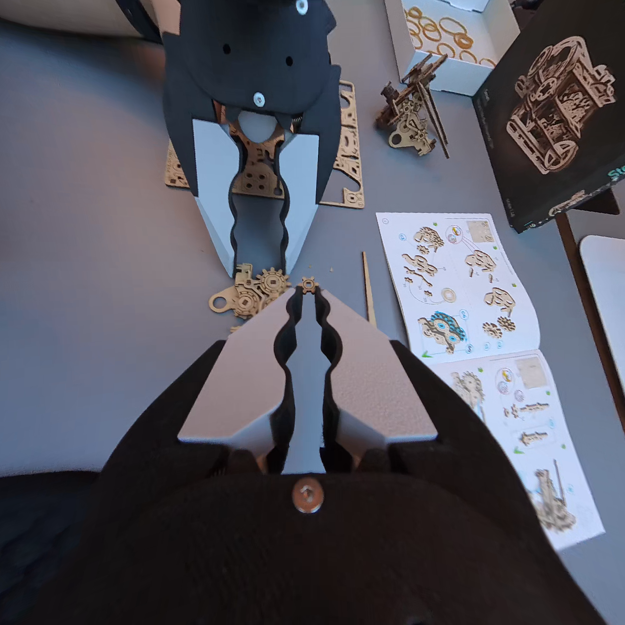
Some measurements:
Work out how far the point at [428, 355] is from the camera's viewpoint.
9.0 in
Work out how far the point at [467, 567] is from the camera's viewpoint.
1.6 in
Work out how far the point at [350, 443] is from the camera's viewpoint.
2.8 in
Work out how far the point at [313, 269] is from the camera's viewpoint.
9.1 in
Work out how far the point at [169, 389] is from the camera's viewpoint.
3.0 in
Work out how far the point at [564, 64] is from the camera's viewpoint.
9.4 in
